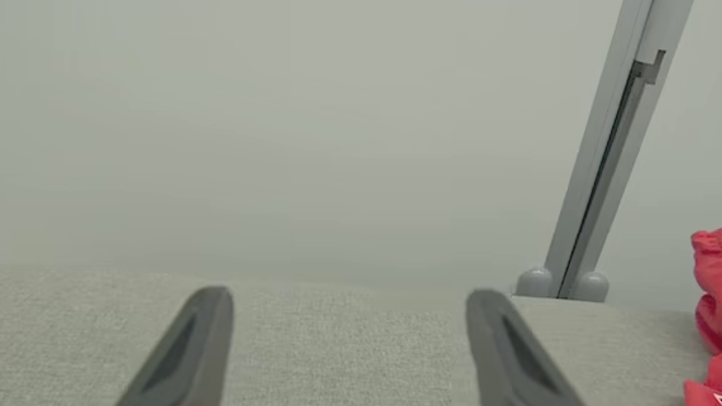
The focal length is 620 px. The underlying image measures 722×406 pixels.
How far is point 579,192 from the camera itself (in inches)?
28.38

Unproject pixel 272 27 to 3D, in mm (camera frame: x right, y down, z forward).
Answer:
(-88, -176, 644)

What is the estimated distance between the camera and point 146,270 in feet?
2.48

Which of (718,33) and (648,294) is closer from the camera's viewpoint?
(718,33)

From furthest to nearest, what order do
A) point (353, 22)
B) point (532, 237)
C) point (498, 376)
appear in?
point (532, 237)
point (353, 22)
point (498, 376)

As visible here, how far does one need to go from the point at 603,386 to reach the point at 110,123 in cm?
56.8

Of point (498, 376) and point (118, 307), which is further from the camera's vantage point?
point (118, 307)

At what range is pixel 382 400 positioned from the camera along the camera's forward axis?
1.014 feet

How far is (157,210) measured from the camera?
72.5cm

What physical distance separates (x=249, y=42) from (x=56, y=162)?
0.857 feet

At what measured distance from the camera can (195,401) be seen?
78mm

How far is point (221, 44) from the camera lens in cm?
65.2

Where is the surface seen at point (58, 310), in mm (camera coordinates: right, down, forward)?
(-181, 65, 370)

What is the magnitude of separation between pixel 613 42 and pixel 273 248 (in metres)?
0.43

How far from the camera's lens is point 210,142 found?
0.69 meters

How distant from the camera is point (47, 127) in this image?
68.7cm

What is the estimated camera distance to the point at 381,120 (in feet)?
2.24

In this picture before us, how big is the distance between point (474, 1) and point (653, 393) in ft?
1.42

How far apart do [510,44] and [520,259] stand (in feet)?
0.85

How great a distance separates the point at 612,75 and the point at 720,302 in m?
0.35

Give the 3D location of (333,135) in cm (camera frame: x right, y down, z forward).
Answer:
(-2.9, -7.3, 68.9)

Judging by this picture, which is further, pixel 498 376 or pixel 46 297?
pixel 46 297

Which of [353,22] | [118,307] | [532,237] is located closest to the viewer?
[118,307]
